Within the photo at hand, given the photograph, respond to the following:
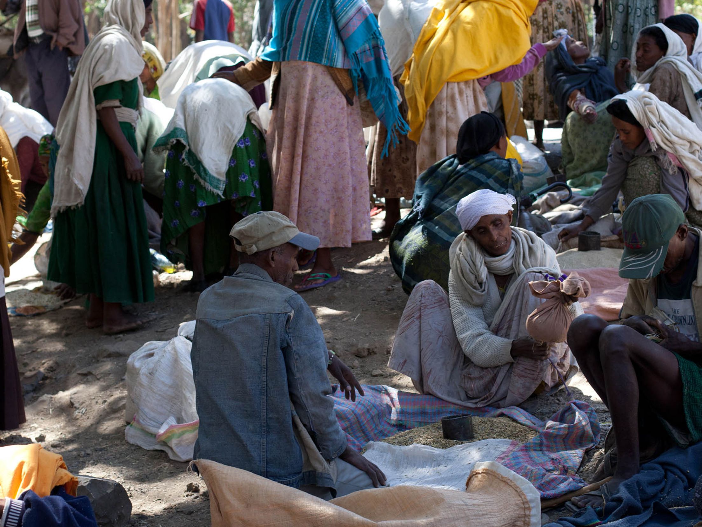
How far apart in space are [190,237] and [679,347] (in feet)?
12.0

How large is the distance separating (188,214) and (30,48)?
2623mm

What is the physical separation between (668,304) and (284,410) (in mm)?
1505

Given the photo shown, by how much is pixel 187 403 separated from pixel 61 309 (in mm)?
2365

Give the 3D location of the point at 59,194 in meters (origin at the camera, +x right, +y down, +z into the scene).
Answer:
(-1.66, -0.39, 6.22)

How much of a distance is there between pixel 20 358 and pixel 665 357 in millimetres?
3987

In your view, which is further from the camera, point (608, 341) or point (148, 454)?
point (148, 454)

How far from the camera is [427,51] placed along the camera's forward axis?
7300 millimetres

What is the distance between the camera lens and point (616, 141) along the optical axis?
648 cm

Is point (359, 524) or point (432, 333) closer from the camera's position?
point (359, 524)

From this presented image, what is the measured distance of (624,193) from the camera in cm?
648

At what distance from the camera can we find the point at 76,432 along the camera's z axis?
5460 mm

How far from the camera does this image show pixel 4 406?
17.0 feet

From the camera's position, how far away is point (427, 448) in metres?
4.60

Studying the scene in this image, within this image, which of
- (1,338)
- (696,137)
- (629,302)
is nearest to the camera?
(629,302)

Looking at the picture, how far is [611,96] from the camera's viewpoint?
813cm

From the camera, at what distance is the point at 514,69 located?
746 centimetres

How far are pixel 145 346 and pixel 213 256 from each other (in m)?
1.64

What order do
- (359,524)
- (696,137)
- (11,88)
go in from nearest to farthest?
(359,524) → (696,137) → (11,88)

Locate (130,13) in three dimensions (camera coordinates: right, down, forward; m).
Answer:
(-1.31, -1.49, 6.49)

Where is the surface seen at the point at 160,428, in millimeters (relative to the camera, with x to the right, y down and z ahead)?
(-884, 763, 5086)

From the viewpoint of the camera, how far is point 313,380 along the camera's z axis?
12.6 ft
